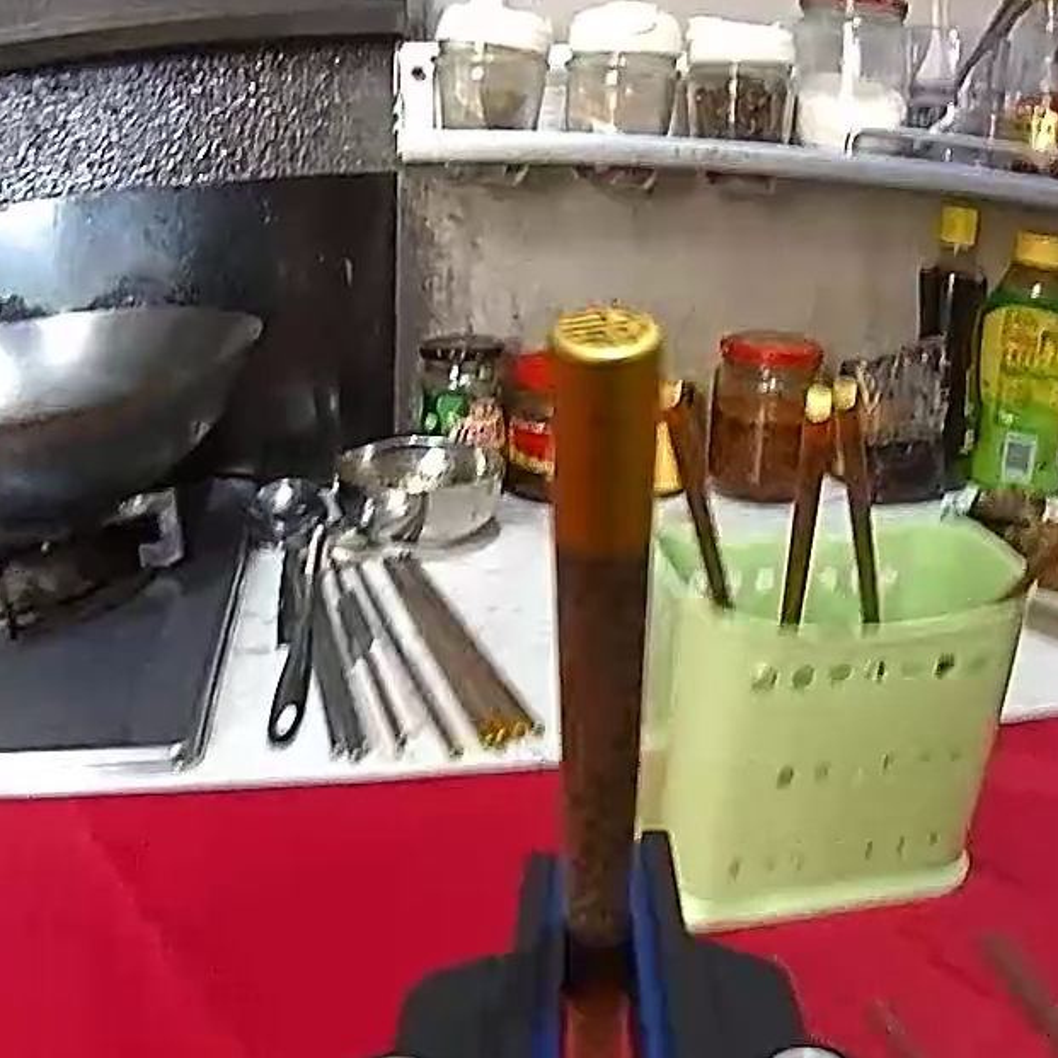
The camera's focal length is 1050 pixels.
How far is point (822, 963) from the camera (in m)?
0.378
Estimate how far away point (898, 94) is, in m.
0.714
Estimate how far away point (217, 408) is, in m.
0.606
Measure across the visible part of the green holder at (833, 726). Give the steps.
Actual size: about 15.3 cm
Opposite edges: (831, 540), (831, 908)
Size in the image = 908 - 540 = 368 px
